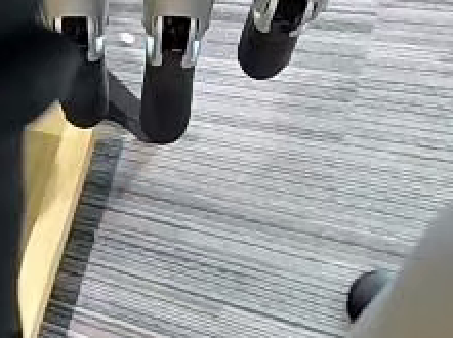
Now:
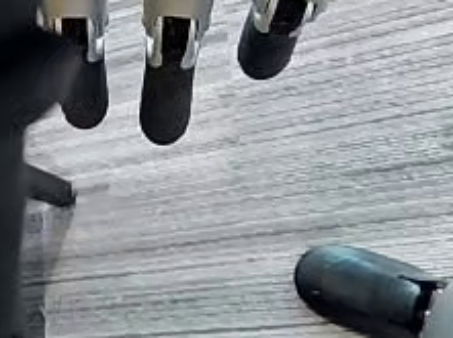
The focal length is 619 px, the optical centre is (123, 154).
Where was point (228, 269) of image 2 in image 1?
[284, 259]
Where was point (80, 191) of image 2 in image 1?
hidden
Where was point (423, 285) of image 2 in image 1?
out of view
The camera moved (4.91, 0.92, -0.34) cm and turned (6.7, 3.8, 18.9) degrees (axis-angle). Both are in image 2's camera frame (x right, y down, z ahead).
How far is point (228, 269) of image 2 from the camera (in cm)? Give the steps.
Same point in image 1: (284, 259)
Lens distortion: small
Without the rotation = (284, 259) rotated by (-6.7, -3.8, -18.9) degrees = (282, 279)
Shift in x = 282 - 228 = 54 px
Pixels from centre = 282 - 123 = 159 px
Depth = (focal length * move right - pixels from centre * move ahead) / shift = (619 * 4.91 - 159 * (-0.34)) / 54 = (3039.29 - (-54.06)) / 54 = 3093.35 / 54 = 57.3 cm
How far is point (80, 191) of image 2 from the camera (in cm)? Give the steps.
Same point in image 1: hidden, so can't triangulate
Estimated depth ~ 66.5 cm
